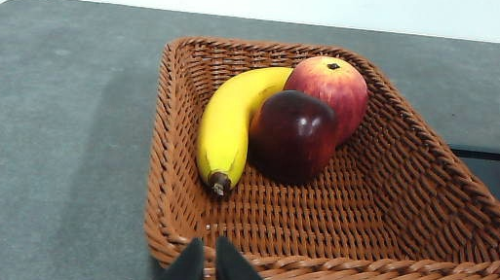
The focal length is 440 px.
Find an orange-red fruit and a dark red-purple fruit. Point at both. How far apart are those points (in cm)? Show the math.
Orange-red fruit: pixel (329, 86), depth ≈ 33.9 cm
Dark red-purple fruit: pixel (292, 133), depth ≈ 30.0 cm
Gap in the image plane ≈ 5.2 cm
Depth gap = 33.9 - 30.0 = 3.9 cm
Distance = sqrt(gap in the image plane^2 + depth gap^2) = sqrt(5.2^2 + 3.9^2) = 6.5 cm
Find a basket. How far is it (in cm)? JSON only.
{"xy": [438, 213], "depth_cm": 27.1}
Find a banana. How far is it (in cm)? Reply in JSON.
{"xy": [226, 123], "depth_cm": 31.6}
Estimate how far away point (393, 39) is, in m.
0.699
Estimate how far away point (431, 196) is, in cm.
28.2
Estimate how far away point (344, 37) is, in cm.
68.5
